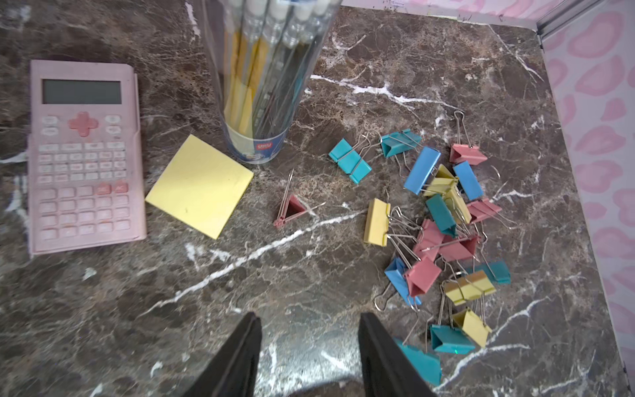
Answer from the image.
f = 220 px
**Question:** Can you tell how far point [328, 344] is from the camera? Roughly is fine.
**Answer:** 10 in

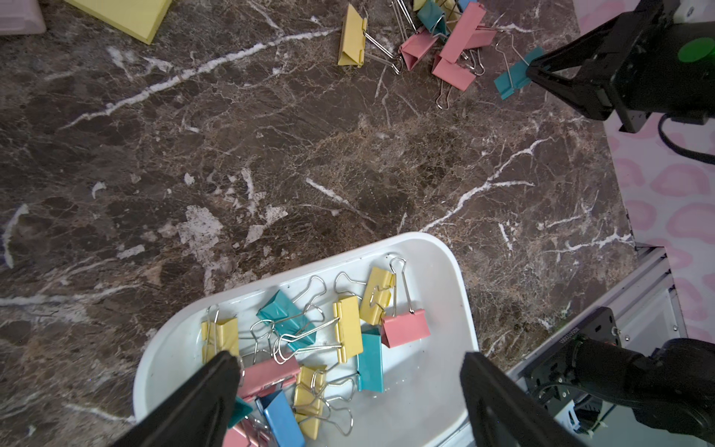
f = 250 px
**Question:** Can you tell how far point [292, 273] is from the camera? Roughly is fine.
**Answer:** 7 in

